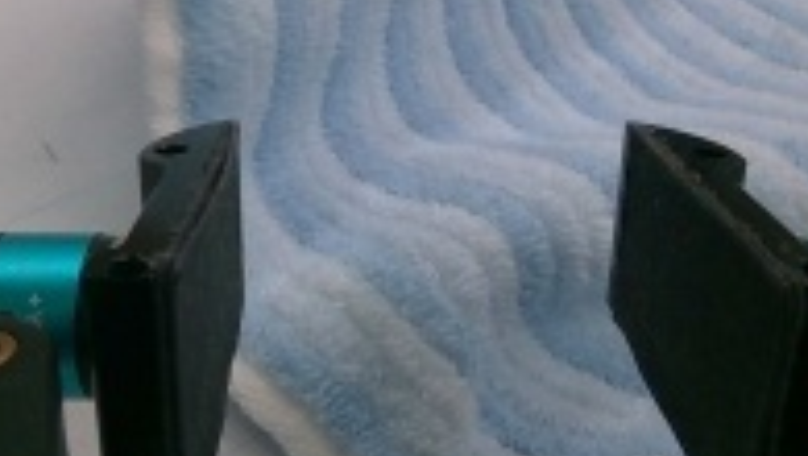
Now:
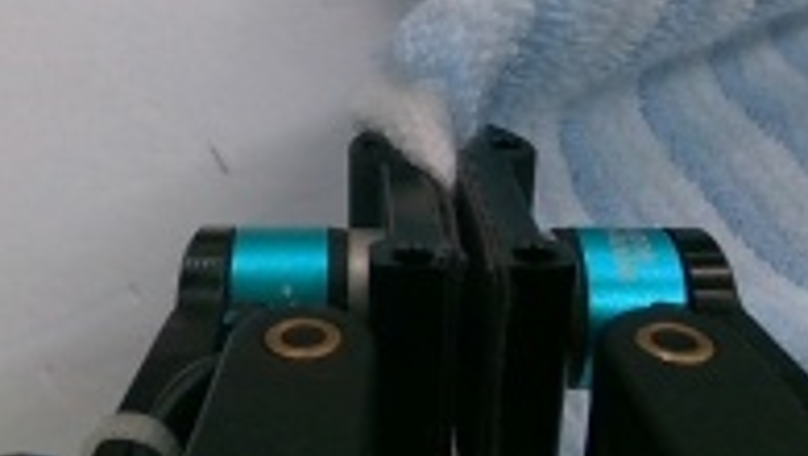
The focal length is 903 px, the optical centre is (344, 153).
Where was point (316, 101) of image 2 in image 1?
[136, 111]
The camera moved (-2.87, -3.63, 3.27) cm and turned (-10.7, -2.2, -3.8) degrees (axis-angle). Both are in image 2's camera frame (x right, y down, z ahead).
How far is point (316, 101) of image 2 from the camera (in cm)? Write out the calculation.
In image 1: (136, 111)
Lens distortion: small
Without the rotation = (136, 111) rotated by (10.7, 2.2, 3.8) degrees = (176, -73)
Parallax in y = -73 − 101 = -174 px
Pixels from centre = -73 − 153 = -226 px
Depth = (focal length × move down − pixels from centre × move ahead) / parallax = (903 × (-3.63) − (-226) × 3.27) / (-174) = (-3277.89 − (-739.02)) / (-174) = -2538.87 / (-174) = 14.6 cm
